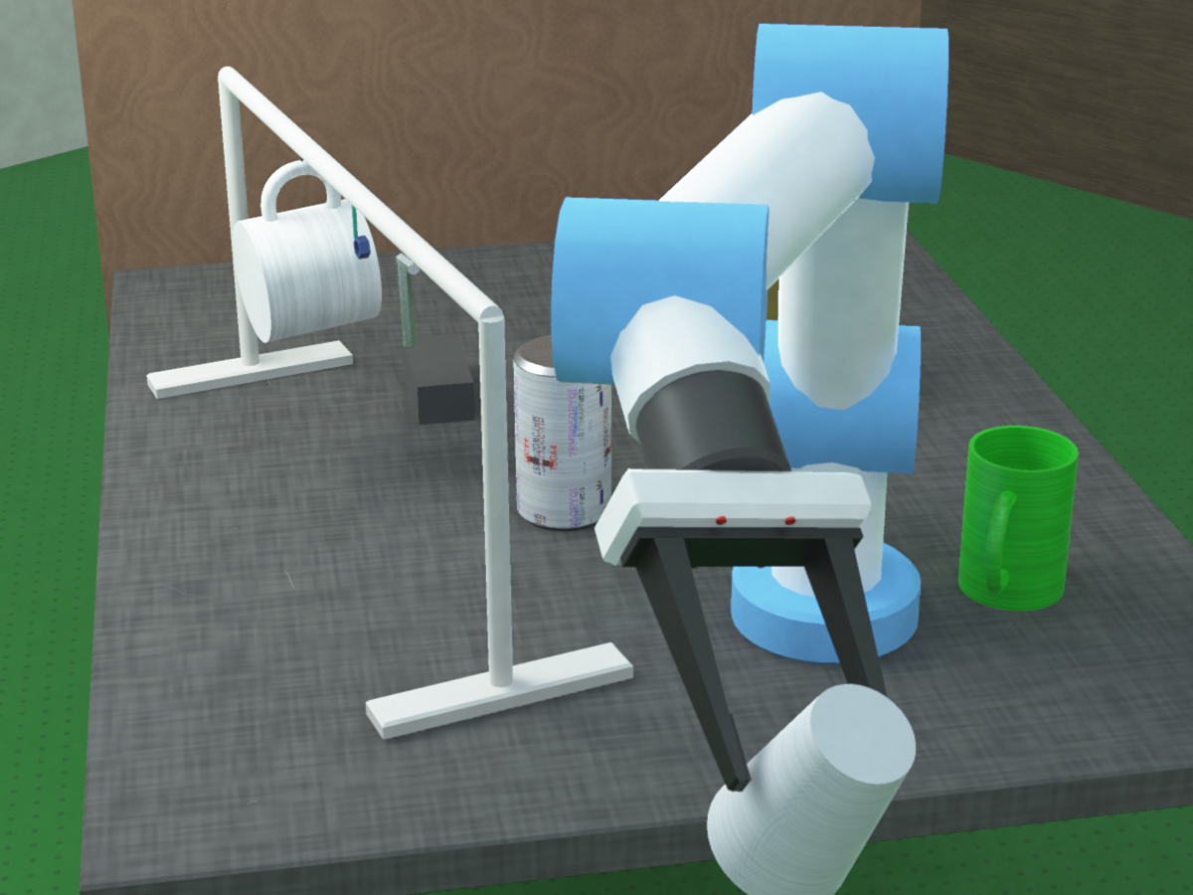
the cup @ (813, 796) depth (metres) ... 0.86
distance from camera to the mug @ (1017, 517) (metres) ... 1.35
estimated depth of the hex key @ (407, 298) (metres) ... 1.32
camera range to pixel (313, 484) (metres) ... 1.55
